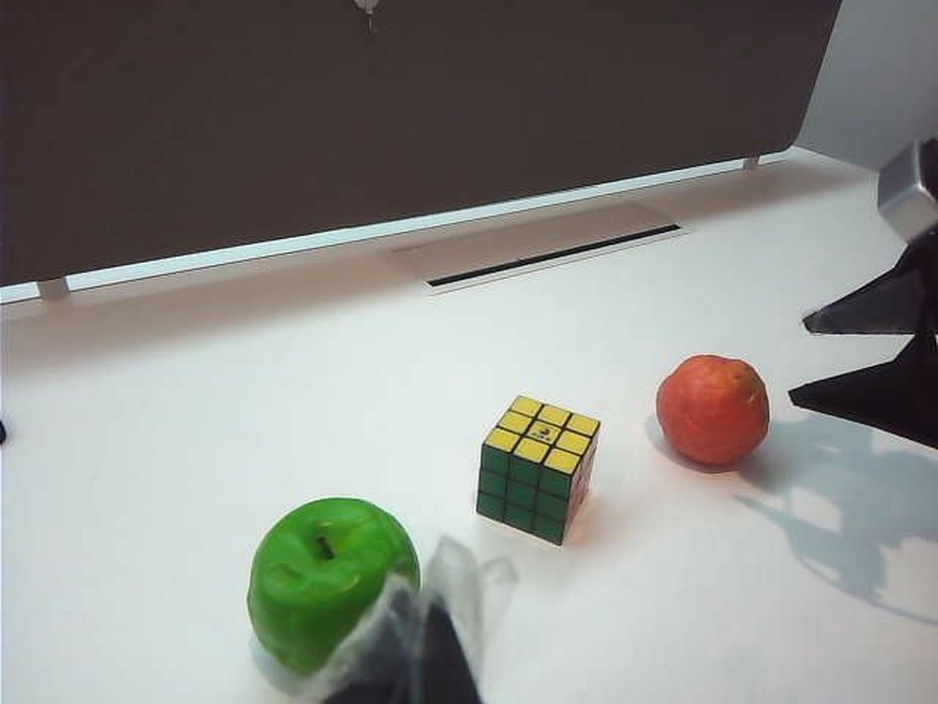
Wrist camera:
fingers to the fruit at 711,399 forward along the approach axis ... 30.6cm
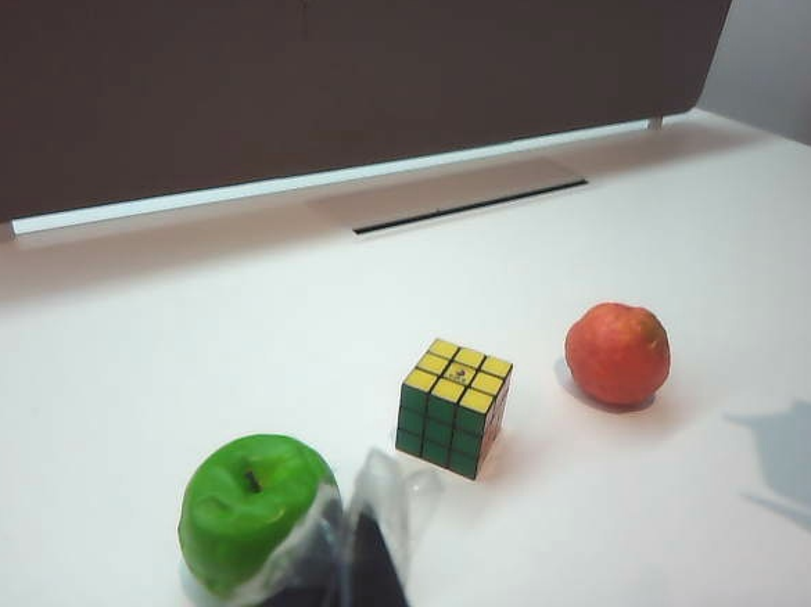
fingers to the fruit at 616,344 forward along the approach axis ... 30.1cm
